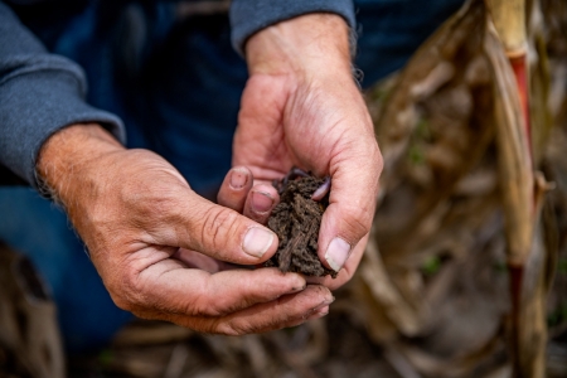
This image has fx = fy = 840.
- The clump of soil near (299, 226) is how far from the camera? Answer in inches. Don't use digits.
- twenty inches
